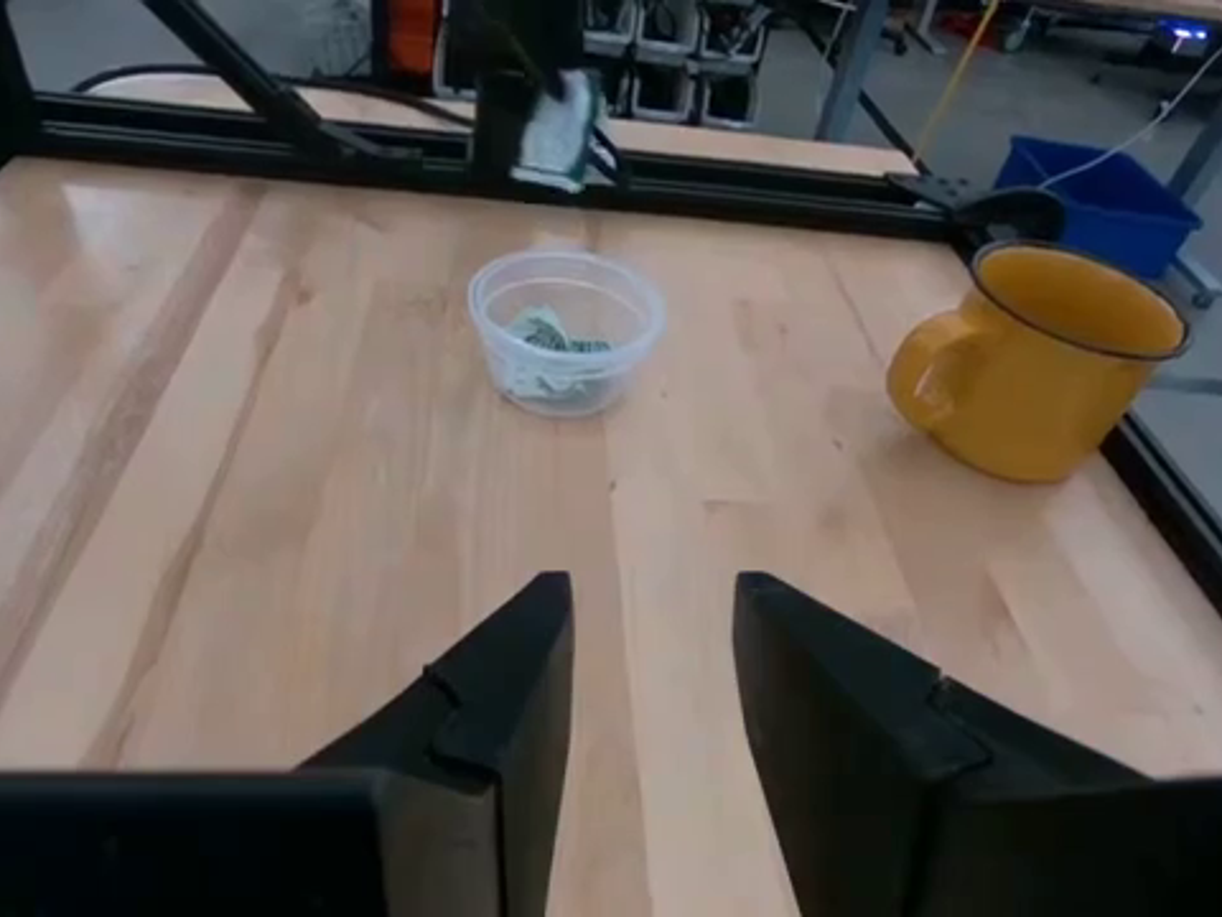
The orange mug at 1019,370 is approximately 13.3 cm in width.
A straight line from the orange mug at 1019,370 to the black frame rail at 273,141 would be 52.8 cm long.
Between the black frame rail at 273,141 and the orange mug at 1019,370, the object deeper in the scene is the black frame rail.
